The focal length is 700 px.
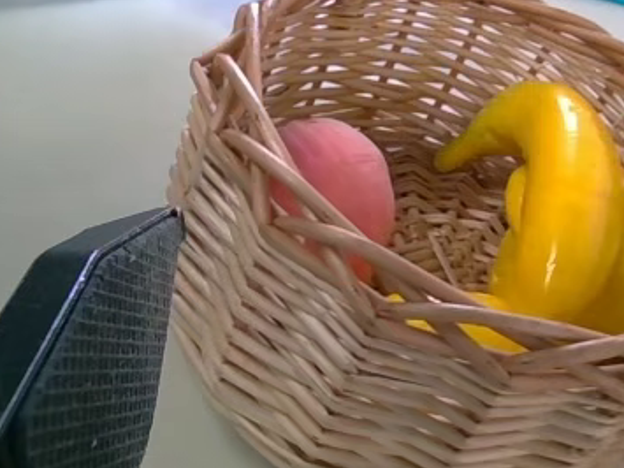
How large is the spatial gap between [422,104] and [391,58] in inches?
1.12

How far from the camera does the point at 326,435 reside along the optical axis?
0.642 feet

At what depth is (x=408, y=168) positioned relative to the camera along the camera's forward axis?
1.056ft

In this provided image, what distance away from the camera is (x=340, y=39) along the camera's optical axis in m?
0.278

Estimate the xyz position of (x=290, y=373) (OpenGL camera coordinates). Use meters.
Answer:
(-0.005, -0.037, -0.190)

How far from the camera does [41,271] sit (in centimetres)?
7.4

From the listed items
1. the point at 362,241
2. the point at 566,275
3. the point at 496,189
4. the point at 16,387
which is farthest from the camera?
the point at 496,189

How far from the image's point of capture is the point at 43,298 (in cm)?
7.0

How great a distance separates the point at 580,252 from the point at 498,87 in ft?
0.349

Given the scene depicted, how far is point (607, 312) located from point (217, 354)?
12.6cm

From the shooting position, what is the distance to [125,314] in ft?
0.263

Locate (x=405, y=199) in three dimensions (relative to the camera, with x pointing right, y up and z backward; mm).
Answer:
(44, 16, -321)

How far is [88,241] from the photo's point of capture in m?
0.080

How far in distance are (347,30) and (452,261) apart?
0.108 metres

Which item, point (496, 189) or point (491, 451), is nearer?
point (491, 451)

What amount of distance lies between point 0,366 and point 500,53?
26.7 cm

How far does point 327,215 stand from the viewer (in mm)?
164

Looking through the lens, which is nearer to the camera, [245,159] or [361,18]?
[245,159]

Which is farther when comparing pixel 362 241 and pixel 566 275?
pixel 566 275

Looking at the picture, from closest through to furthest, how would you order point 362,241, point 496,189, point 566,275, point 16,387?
point 16,387 → point 362,241 → point 566,275 → point 496,189

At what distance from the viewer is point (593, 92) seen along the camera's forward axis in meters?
0.279

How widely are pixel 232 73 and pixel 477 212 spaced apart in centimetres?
16.2

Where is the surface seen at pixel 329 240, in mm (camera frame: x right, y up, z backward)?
(4, -1, -160)
